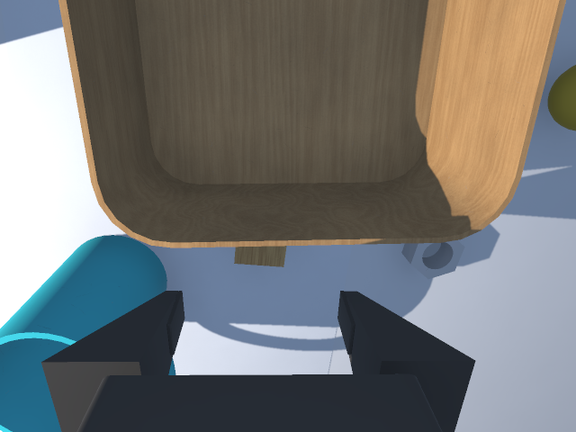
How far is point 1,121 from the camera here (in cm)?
21.6

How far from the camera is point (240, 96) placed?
22.1 centimetres

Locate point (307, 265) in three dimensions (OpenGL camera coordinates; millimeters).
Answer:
(14, -35, -270)

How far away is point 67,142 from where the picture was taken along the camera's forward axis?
224mm

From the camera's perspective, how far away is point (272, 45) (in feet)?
0.697

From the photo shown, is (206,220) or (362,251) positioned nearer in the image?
(206,220)

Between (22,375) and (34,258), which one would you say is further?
(34,258)

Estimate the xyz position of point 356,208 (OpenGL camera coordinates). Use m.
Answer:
(0.036, 0.004, -0.202)

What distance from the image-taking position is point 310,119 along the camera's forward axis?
22.9 centimetres

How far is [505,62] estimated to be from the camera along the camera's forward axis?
16.6 cm

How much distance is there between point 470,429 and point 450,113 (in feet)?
0.960

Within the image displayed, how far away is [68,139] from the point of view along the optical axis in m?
0.223

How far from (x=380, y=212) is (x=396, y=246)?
0.084 metres

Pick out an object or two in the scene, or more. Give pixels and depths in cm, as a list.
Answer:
- mug [61,316]: 16.7 cm
- nut [436,261]: 26.9 cm

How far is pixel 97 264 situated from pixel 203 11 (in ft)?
0.502

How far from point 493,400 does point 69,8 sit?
40.1 cm

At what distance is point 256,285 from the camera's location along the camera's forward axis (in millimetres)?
272

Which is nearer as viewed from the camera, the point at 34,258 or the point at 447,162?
the point at 447,162
